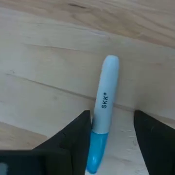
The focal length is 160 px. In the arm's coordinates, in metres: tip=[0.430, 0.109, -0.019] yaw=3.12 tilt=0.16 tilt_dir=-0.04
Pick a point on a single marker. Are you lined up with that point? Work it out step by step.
Single marker: at (103, 99)
Going straight down, the gripper lands at: (112, 114)
Error right in the picture ≈ -0.004 m
Error up in the picture ≈ 0.019 m
Picture right, in the arm's axes = (cos(yaw), sin(yaw)) = (cos(3.12), sin(3.12)) = (-1.000, 0.022)
Picture up, in the arm's axes = (-sin(yaw), cos(yaw)) = (-0.022, -1.000)
Move = error right × picture right + error up × picture up = -0.004 × (-1.000, 0.022) + 0.019 × (-0.022, -1.000) = (0.004, -0.019) m
Goal = tip + move = (0.430, 0.109) + (0.004, -0.019) = (0.434, 0.090) m
Distance to move = √(0.004² + (-0.019)²) = 0.019 m
Lined up (within 0.02 m)? 0.019 < 0.02, so yes
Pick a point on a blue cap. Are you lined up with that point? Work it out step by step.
Blue cap: at (98, 141)
Going straight down, the gripper lands at: (112, 114)
Error right in the picture ≈ -0.007 m
Error up in the picture ≈ -0.006 m
Picture right, in the arm's axes = (cos(yaw), sin(yaw)) = (cos(3.12), sin(3.12)) = (-1.000, 0.022)
Picture up, in the arm's axes = (-sin(yaw), cos(yaw)) = (-0.022, -1.000)
Move = error right × picture right + error up × picture up = -0.007 × (-1.000, 0.022) + (-0.006) × (-0.022, -1.000) = (0.007, 0.006) m
Goal = tip + move = (0.430, 0.109) + (0.007, 0.006) = (0.437, 0.115) m
Distance to move = √(0.007² + 0.006²) = 0.009 m
Lined up (within 0.02 m)? 0.009 < 0.02, so yes
